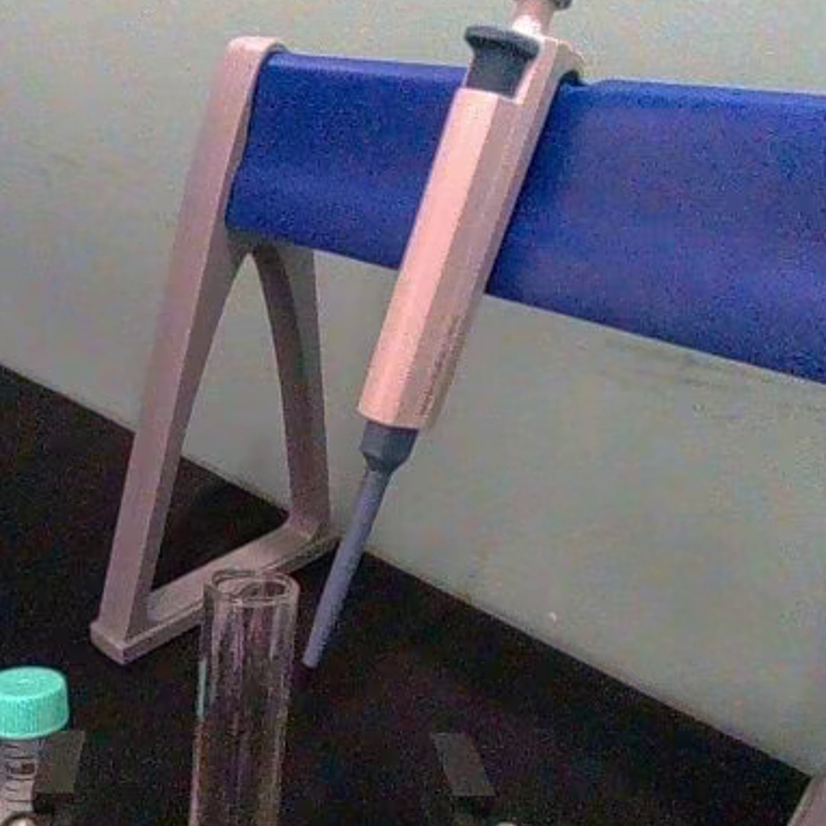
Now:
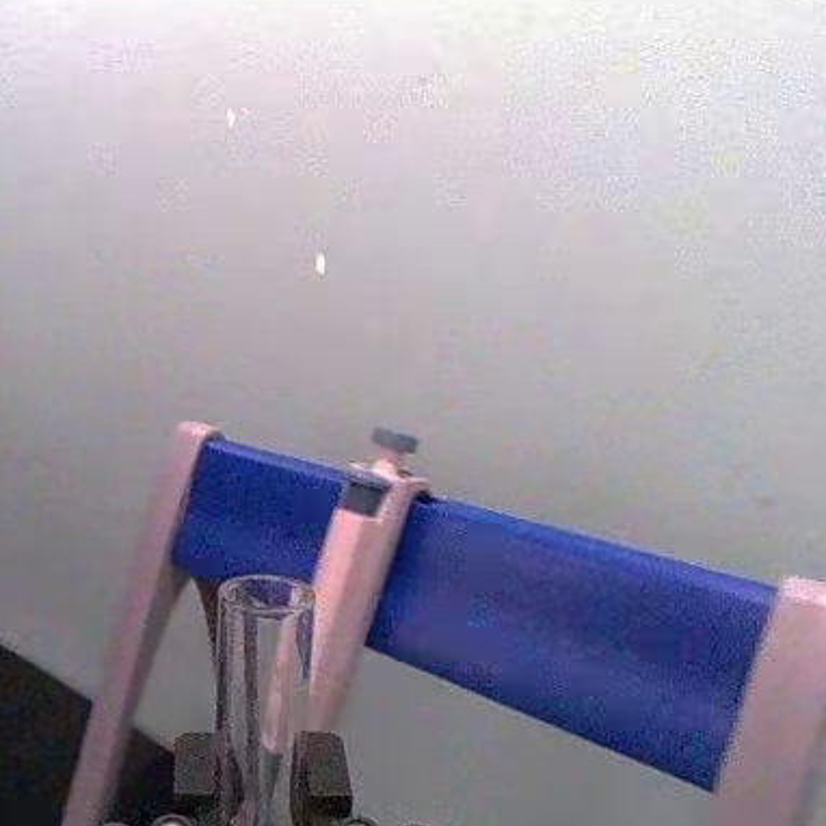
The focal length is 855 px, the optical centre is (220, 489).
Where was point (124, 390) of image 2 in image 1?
[156, 53]
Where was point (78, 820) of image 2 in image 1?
[129, 538]
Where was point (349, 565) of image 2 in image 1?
[472, 172]
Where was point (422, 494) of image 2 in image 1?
[572, 74]
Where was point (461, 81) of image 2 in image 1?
out of view
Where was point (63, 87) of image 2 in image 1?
out of view
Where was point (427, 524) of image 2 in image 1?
[579, 113]
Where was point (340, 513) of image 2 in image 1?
[463, 94]
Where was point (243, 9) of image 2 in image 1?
out of view
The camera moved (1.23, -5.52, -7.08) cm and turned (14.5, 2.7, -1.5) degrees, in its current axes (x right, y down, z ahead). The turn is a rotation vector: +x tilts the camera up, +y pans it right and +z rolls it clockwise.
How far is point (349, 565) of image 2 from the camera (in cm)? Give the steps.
Match in image 1: (472, 172)
Lens distortion: small
With the camera's turn undone = (472, 172) rotated by (-14.5, -2.7, 1.5) degrees = (421, 409)
Parallax in y = 409 - 565 = -156 px
Pixels from centre = 409 - 489 = -80 px
Depth = (focal length × move down - pixels from centre × move ahead) / parallax = (855 × (-5.52) - (-80) × (-7.08)) / (-156) = (-4719.6 - 566.4) / (-156) = -5286 / (-156) = 33.9 cm
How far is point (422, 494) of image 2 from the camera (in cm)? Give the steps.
Match in image 1: (572, 74)
Lens distortion: small
With the camera's turn undone = (572, 74) rotated by (-14.5, -2.7, 1.5) degrees = (507, 329)
Parallax in y = 329 - 494 = -165 px
Pixels from centre = 329 - 489 = -160 px
Depth = (focal length × move down - pixels from centre × move ahead) / parallax = (855 × (-5.52) - (-160) × (-7.08)) / (-165) = (-4719.6 - 1132.8) / (-165) = -5852.4 / (-165) = 35.5 cm
